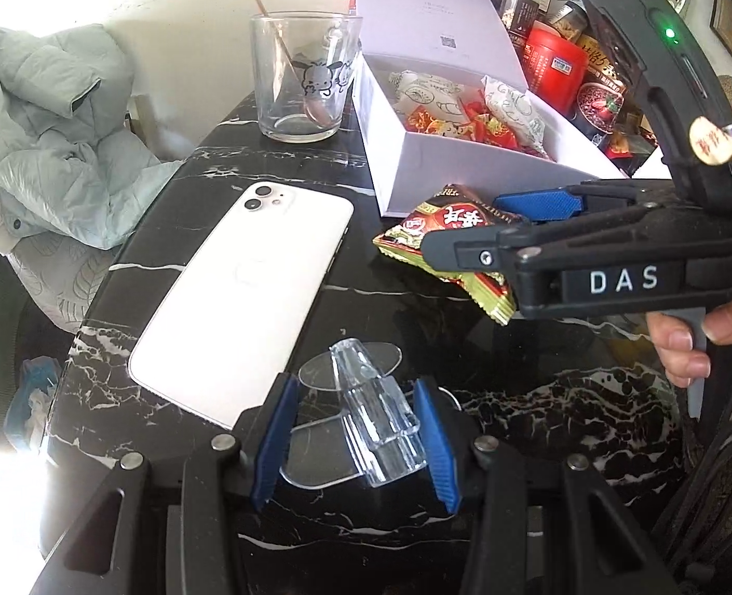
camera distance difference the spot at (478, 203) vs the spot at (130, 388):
0.033 m.
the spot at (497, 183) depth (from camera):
0.179 m.
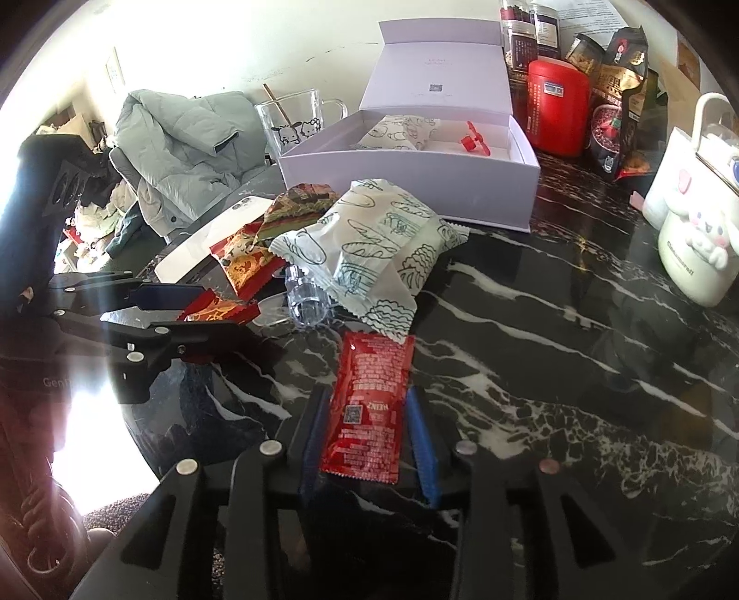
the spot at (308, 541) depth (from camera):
0.094 m.
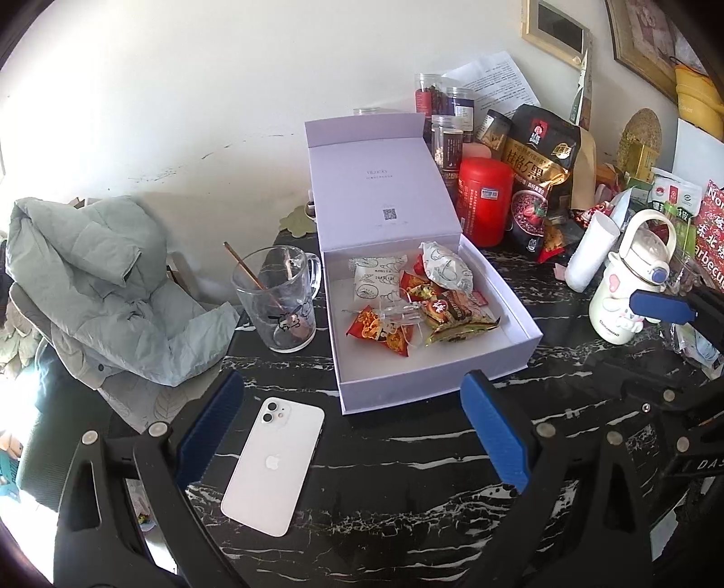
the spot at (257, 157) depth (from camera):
0.596 m.
